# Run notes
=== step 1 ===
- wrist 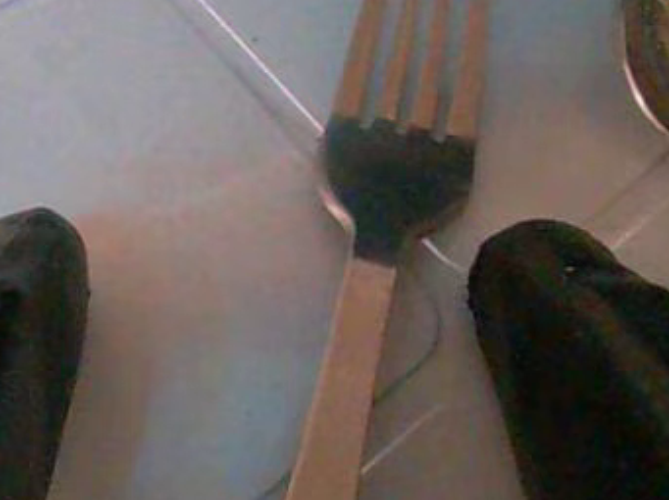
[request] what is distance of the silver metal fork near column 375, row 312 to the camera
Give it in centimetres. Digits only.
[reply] 10.3
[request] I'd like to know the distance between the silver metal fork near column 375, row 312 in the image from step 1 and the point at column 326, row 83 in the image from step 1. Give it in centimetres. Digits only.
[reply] 4.2
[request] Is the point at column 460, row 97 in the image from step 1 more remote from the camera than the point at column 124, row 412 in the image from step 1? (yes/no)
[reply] Yes
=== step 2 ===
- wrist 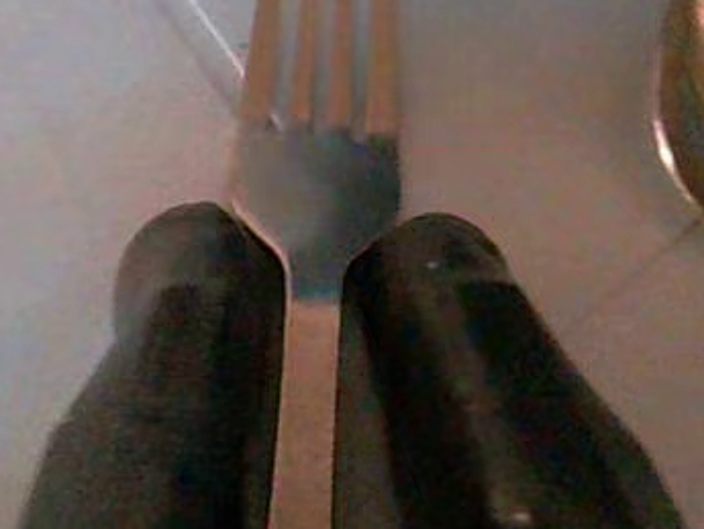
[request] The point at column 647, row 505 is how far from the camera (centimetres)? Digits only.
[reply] 6.5
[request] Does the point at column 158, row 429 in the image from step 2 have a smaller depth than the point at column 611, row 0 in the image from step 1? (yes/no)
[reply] Yes
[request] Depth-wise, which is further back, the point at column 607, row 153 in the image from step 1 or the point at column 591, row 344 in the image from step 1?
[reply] point at column 607, row 153 in the image from step 1
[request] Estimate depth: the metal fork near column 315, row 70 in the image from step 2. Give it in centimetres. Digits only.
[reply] 11.9
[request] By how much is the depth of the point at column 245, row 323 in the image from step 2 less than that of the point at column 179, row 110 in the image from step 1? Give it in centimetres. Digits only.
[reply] 4.8
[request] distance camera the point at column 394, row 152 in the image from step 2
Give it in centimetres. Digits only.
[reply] 11.4
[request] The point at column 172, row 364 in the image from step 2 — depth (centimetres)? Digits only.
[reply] 6.7
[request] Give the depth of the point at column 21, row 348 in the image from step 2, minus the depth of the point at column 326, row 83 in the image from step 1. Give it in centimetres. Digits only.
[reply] -3.1
